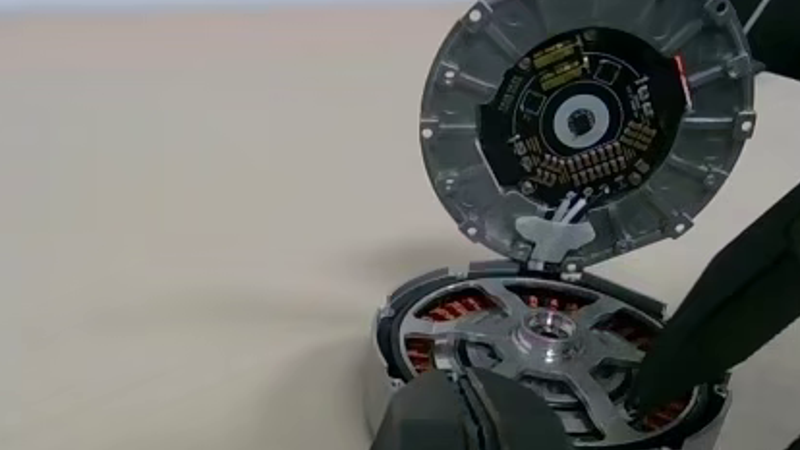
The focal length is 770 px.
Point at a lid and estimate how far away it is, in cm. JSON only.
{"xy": [588, 99], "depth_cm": 19.5}
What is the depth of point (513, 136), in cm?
20.2
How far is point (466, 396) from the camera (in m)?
0.087
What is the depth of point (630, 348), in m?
0.194
